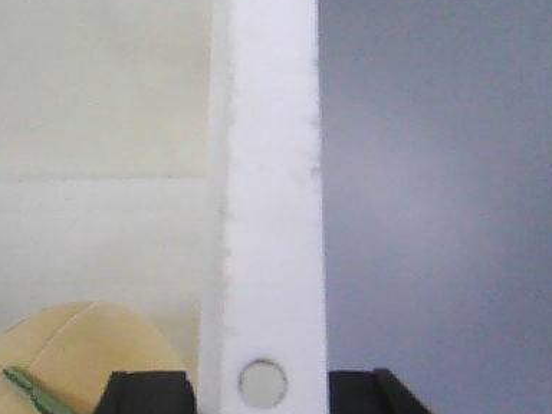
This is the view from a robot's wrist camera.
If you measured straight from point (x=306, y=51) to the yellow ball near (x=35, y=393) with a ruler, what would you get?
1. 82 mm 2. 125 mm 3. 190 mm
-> 3
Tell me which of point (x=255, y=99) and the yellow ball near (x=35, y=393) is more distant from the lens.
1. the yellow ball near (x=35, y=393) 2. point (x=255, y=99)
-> 1
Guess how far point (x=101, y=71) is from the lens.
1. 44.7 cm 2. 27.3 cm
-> 2
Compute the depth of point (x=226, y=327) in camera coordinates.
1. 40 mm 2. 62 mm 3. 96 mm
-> 3
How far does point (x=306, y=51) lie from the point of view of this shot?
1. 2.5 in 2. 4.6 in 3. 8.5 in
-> 2
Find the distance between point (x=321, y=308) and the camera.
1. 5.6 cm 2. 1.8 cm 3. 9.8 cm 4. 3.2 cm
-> 3
